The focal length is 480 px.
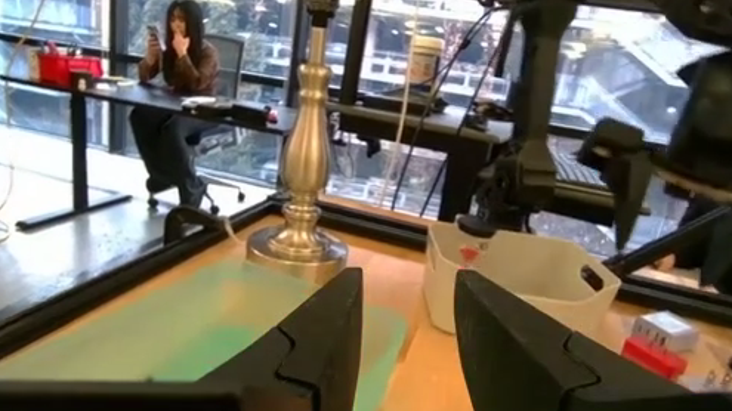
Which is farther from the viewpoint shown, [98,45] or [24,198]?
[98,45]

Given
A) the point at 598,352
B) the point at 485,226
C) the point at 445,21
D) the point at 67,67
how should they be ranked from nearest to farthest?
the point at 598,352, the point at 485,226, the point at 67,67, the point at 445,21

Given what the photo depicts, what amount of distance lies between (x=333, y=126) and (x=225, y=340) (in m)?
0.886

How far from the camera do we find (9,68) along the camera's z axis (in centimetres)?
244.1

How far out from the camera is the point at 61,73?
7.516 feet

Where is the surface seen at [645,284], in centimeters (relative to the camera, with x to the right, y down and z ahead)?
(40.2, 11.4, 68.7)

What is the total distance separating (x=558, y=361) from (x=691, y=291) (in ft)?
2.496

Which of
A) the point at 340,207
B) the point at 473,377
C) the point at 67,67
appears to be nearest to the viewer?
the point at 473,377

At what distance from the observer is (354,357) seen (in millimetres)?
89

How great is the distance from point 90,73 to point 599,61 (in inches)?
117.90

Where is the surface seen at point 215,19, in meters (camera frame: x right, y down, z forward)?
(-1.078, -1.325, 3.398)

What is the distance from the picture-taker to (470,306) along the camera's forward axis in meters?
0.091

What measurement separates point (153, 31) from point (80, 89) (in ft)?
2.596

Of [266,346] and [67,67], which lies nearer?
[266,346]

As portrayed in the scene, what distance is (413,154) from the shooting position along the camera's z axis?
4.217 feet

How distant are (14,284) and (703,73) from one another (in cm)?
240.8

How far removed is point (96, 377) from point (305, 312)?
0.344 metres

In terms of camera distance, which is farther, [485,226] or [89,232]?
[89,232]

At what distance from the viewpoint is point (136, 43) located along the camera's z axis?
11.587 ft

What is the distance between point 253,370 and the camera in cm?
6.1

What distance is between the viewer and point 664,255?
63.5cm

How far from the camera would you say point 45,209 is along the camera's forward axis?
2.736 meters

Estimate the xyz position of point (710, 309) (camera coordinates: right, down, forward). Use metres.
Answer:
(0.463, 0.140, 0.640)
